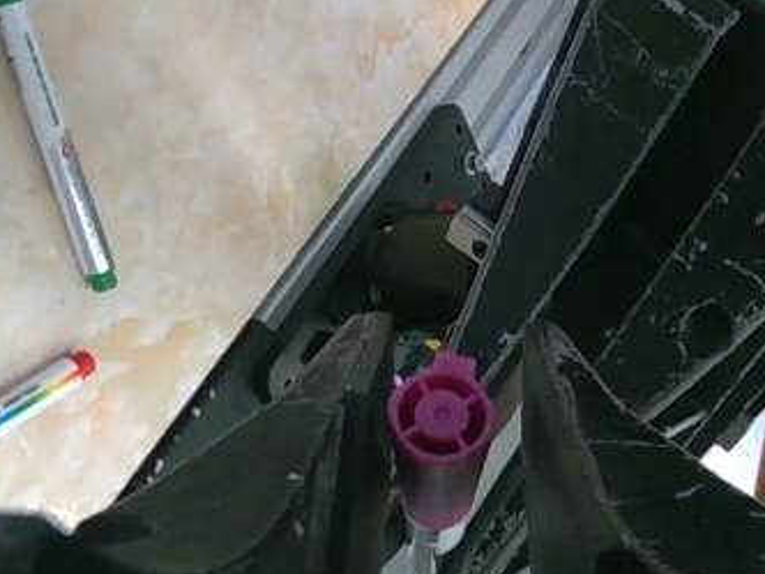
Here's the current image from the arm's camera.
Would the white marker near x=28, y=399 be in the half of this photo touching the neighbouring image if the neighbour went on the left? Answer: yes
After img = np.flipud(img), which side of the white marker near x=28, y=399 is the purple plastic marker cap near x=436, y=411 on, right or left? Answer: right
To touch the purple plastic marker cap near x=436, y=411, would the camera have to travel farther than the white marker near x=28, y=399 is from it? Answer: no
